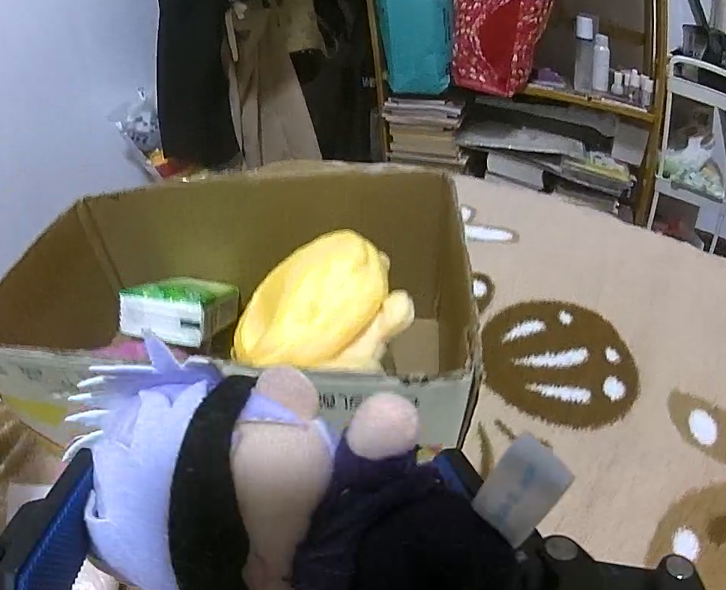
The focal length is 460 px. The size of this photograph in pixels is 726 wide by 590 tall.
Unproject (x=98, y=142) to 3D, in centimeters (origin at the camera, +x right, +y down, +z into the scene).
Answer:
(-67.2, -41.9, 102.5)

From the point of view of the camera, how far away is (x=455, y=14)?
85.2 cm

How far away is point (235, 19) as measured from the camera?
900 mm

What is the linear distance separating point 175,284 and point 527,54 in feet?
2.917

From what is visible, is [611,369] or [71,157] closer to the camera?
[611,369]

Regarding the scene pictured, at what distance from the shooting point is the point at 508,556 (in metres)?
0.071

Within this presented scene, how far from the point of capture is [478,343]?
151mm

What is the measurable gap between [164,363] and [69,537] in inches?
1.74

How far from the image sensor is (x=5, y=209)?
0.851 m

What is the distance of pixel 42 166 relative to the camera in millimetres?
906

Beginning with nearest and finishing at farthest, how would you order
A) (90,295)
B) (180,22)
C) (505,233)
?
1. (90,295)
2. (505,233)
3. (180,22)

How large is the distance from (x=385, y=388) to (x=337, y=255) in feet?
0.204

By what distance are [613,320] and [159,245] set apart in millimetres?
334

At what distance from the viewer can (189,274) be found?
1.003ft

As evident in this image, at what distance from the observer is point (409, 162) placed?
114.0cm

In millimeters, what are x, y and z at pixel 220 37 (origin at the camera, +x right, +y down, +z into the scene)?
(-296, -603, 912)

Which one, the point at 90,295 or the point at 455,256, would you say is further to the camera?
the point at 90,295

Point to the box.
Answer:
[346, 408]
